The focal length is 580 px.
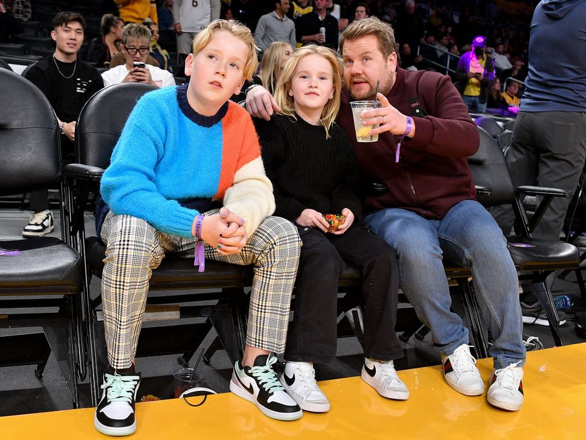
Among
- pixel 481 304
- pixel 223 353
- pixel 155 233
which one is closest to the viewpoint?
pixel 155 233

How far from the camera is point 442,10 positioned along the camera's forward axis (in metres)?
14.2

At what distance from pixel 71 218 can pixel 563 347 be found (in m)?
2.05

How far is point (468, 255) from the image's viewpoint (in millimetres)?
2068

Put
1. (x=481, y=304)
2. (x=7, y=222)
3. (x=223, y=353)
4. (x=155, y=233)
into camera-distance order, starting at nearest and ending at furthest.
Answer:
(x=155, y=233)
(x=481, y=304)
(x=223, y=353)
(x=7, y=222)

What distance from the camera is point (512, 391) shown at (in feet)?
6.20

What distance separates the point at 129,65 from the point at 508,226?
2781mm

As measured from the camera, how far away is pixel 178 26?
685cm

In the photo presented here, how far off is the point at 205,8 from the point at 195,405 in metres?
5.86

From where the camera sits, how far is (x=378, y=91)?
6.87 feet

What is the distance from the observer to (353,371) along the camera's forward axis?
2.39 m

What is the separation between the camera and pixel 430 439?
66.1 inches

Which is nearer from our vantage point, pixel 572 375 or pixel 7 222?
pixel 572 375

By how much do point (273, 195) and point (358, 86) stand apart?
670mm

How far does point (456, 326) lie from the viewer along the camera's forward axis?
201cm

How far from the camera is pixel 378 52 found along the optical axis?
7.50 ft

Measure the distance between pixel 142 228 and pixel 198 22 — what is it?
18.5ft

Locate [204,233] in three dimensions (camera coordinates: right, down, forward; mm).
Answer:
(-255, 40, 1690)

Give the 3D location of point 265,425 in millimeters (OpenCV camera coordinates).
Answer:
(-77, 583, 1660)

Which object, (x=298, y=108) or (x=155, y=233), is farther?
(x=298, y=108)

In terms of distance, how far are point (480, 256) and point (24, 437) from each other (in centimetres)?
150

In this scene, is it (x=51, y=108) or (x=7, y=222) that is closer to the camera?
(x=51, y=108)

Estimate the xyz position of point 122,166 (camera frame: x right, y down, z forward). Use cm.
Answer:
(-50, -16, 172)
